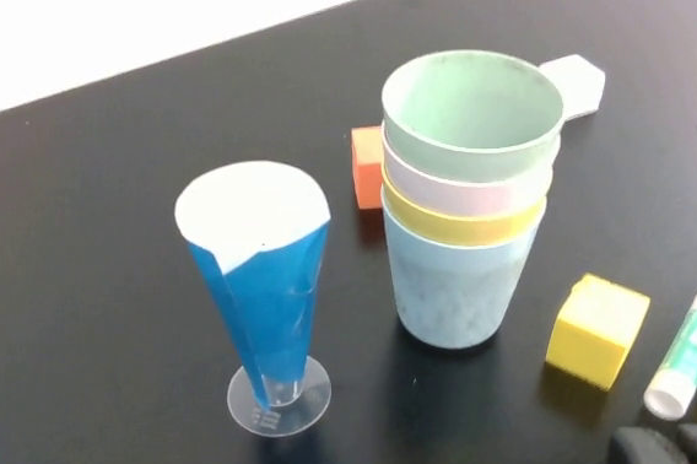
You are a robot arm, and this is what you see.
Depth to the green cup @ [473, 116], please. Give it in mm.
350 mm
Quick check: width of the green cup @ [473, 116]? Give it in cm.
7.2 cm
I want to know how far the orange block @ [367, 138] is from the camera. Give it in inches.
18.5 in
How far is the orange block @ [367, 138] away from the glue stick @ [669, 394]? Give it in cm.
23.3 cm
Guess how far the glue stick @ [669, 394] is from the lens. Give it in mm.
365 mm
